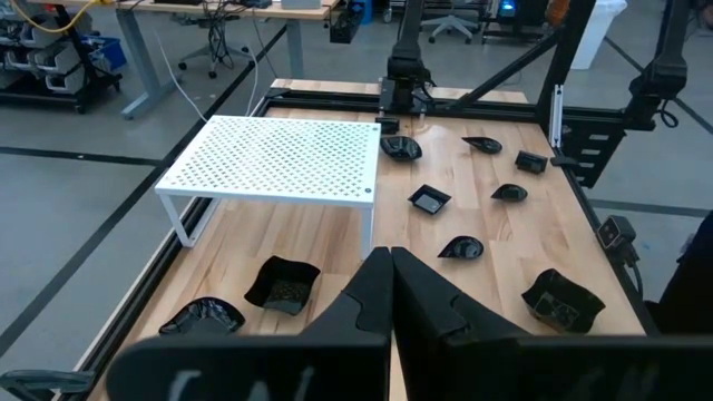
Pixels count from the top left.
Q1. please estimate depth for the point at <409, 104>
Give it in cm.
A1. approximately 95.1 cm

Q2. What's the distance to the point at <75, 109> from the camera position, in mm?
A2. approximately 2674 mm

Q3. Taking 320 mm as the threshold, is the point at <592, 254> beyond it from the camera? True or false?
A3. true

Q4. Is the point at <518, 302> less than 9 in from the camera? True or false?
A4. false

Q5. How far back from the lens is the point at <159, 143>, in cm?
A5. approximately 236.7 cm

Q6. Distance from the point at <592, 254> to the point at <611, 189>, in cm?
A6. approximately 185.3 cm

